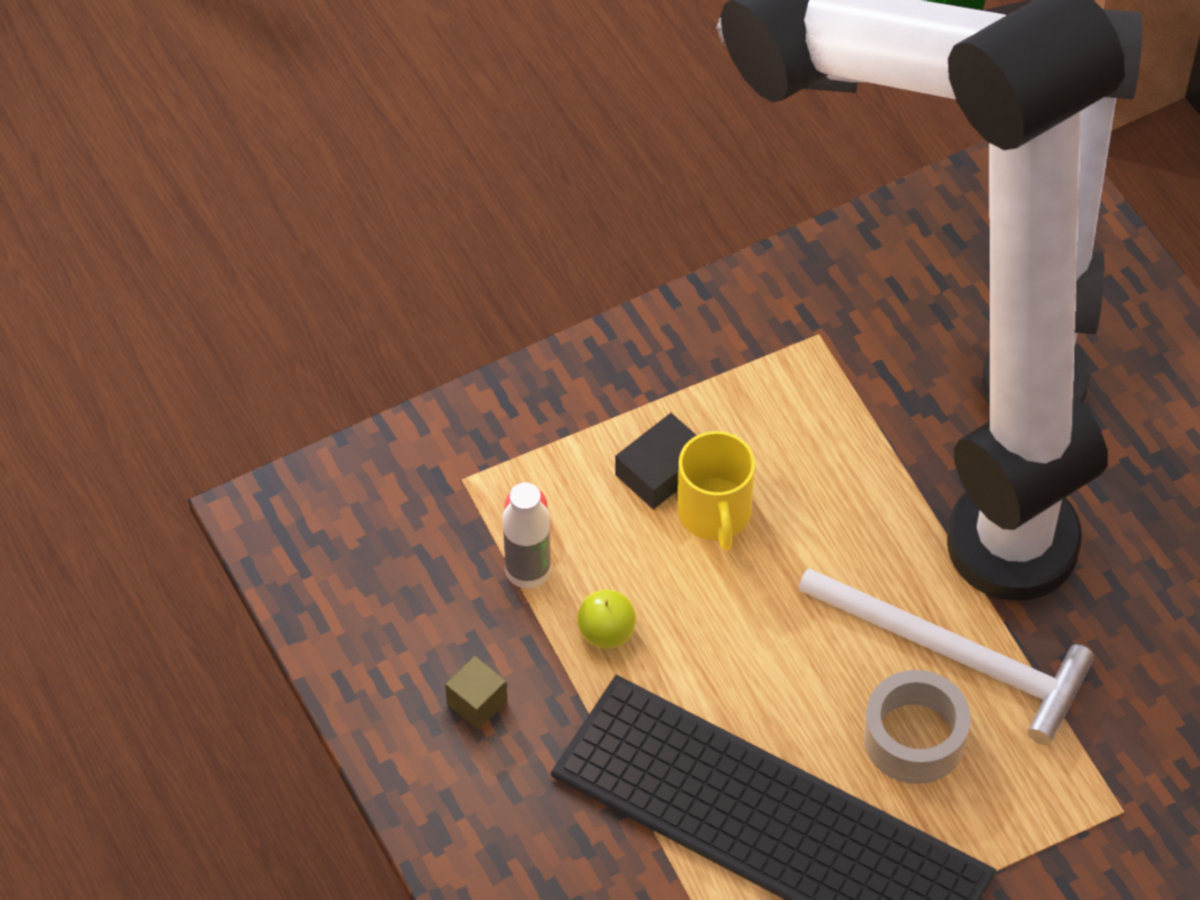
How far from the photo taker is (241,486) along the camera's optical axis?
3339 mm

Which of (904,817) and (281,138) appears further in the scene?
(281,138)

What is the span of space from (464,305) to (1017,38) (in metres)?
1.755

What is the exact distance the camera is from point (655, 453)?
3.309m

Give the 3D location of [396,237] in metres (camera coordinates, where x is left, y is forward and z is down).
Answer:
(0.288, 4.419, -0.301)

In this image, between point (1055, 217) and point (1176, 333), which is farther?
point (1176, 333)

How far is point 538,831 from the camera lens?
3.116 m

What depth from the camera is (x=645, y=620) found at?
324.4 centimetres

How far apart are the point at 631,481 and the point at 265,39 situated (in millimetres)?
1544

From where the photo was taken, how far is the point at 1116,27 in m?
3.036

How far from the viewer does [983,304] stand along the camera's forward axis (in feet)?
11.368

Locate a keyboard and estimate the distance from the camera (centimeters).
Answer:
(754, 808), 311.1 centimeters

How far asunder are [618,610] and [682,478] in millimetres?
158

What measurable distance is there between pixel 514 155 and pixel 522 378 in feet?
3.738

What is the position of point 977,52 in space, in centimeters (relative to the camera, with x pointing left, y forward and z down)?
(-32.6, 269.8, -34.3)

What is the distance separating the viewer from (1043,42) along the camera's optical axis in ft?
8.834

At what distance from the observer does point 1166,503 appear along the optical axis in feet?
10.902

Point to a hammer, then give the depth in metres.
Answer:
(966, 652), 3.195 metres

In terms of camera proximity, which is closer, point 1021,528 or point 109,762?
point 1021,528
